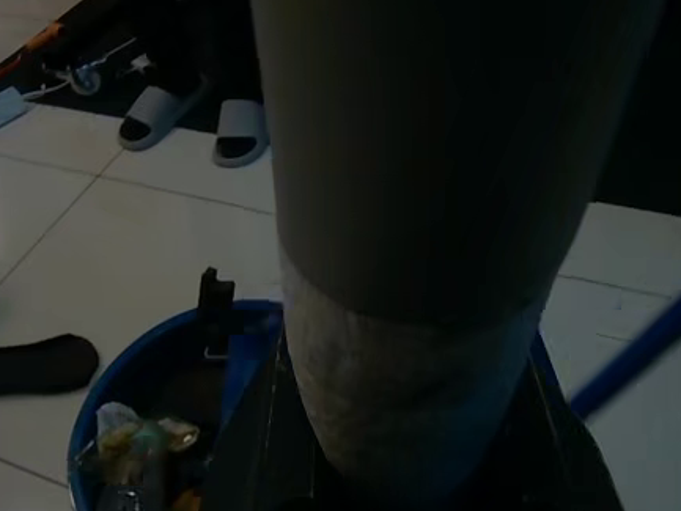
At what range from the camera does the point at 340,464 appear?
0.066m

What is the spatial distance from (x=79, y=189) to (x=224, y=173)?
29.3 centimetres

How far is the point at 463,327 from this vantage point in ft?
0.202

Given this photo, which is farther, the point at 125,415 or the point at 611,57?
the point at 125,415

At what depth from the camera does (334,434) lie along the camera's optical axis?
6.3 centimetres

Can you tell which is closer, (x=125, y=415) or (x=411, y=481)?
(x=411, y=481)

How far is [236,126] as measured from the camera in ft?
4.259

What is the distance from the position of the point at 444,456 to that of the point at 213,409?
590 mm

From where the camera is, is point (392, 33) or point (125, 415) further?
point (125, 415)

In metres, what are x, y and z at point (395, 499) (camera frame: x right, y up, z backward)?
(0.006, -0.025, -0.068)

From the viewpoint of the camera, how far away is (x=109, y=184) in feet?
4.237

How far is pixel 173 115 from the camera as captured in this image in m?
1.387

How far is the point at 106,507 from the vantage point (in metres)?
0.555

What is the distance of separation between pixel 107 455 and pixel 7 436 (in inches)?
16.98

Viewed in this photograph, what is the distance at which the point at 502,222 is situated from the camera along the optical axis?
5.7cm

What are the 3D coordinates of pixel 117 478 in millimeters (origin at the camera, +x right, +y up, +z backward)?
(-198, -198, -577)

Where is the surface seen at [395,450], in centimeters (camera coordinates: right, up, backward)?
(0.5, -1.8, -6.1)

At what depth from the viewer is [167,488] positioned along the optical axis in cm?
57.5
